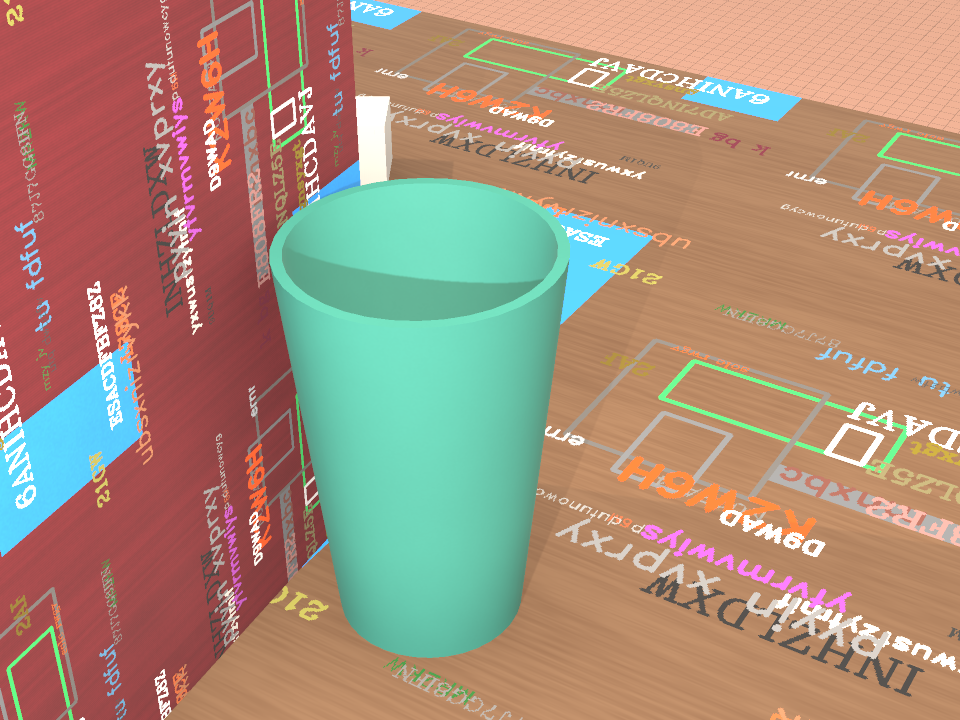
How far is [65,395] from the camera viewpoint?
12.83 inches

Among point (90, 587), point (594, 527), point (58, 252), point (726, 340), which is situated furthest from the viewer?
point (726, 340)

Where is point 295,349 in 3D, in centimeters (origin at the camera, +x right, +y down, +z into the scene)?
(-4.4, -0.2, 36.9)

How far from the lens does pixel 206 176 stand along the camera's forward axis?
0.352 m

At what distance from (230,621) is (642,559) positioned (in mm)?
119

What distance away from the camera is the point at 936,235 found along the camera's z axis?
0.604 m

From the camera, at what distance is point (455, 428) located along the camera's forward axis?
1.194 feet

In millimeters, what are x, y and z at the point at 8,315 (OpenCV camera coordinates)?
(-93, -9, 303)

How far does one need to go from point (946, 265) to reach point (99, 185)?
36.9 cm

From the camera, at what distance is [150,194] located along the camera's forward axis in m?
0.335

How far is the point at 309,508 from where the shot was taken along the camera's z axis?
17.29 inches

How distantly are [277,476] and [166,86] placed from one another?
12.6 centimetres

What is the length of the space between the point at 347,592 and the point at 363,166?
0.857 ft

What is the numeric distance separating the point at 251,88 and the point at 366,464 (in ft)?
0.306

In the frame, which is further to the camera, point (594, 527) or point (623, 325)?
point (623, 325)

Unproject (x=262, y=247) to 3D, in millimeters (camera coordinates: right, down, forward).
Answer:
(-54, -28, 381)

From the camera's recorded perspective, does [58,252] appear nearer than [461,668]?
Yes

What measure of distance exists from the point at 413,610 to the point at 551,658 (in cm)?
4.1

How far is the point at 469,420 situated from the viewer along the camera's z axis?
0.364 m

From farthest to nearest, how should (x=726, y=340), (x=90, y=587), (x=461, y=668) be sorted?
(x=726, y=340) → (x=461, y=668) → (x=90, y=587)

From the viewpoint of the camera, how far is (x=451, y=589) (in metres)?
0.399

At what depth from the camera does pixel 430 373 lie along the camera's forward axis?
35.2cm

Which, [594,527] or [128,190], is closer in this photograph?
[128,190]
